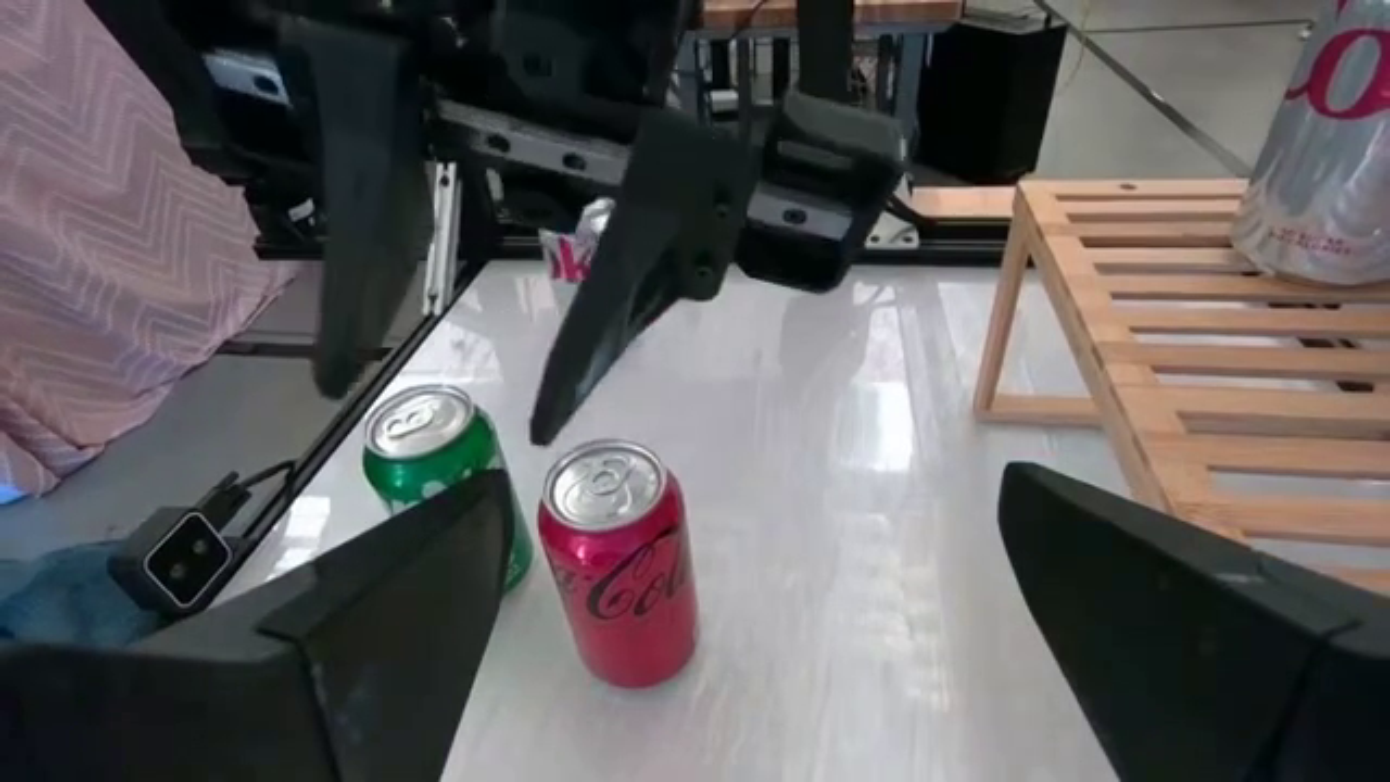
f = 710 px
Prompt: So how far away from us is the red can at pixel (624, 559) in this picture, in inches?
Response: 11.6 inches, roughly.

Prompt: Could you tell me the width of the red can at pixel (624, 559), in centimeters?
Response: Just about 6.1 centimeters.

